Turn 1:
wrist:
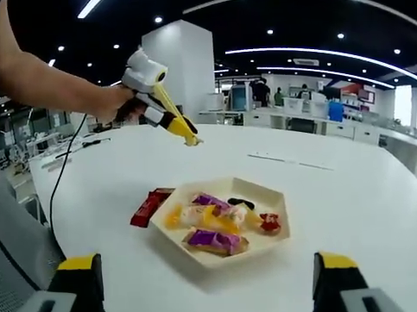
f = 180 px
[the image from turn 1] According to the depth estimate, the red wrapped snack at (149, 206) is 12.5 in from the camera.
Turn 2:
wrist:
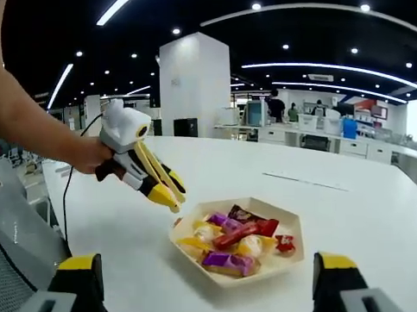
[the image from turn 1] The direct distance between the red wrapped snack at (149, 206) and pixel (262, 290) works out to 9.5 in.
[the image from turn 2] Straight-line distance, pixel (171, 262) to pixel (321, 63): 215.9 in.
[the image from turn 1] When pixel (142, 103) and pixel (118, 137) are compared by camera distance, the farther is pixel (118, 137).
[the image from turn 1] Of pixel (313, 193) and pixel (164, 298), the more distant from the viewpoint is pixel (313, 193).
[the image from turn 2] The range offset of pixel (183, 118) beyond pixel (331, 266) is 125.8 in.
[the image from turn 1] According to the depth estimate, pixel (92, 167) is 23.7 in from the camera.
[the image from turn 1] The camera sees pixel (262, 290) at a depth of 6.1 in.
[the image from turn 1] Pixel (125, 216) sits 12.1 in from the camera.
